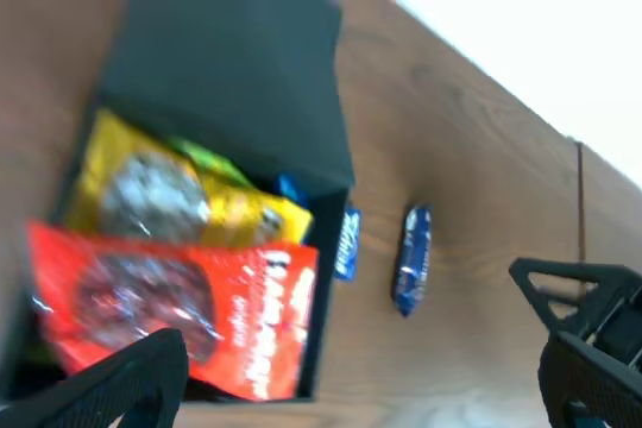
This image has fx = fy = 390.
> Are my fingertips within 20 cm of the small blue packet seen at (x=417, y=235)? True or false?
False.
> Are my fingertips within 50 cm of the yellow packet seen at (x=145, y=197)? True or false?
True.
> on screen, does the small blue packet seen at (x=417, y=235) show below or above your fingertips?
Above.
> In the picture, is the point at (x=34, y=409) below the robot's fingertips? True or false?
True.
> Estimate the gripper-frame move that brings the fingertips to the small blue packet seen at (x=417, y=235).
7.0 cm right / 16.3 cm down / 34.8 cm forward.
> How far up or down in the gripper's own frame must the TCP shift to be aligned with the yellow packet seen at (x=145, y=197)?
3.1 cm down.
